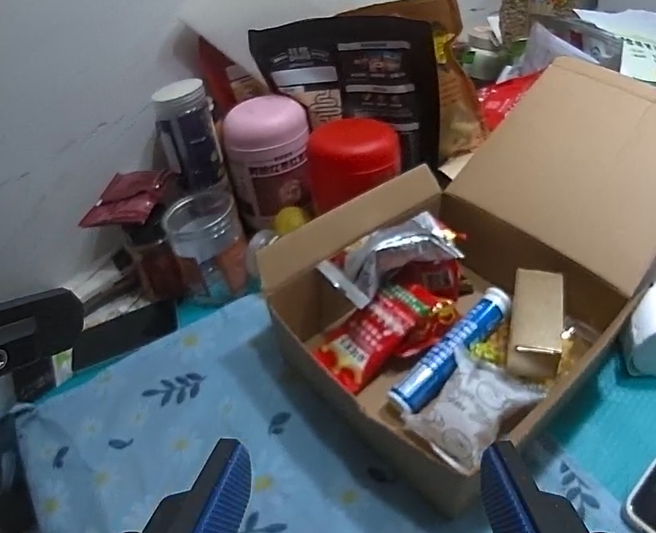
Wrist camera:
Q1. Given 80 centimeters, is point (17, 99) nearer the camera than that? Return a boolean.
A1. true

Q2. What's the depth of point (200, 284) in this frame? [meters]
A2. ~0.529 meters

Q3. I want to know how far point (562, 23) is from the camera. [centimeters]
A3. ~60.2 centimeters

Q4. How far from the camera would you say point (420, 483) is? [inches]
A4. ~13.1 inches

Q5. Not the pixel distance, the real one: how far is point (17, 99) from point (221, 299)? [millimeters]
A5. ~353 millimeters

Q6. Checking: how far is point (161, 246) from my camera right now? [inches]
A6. ~20.9 inches

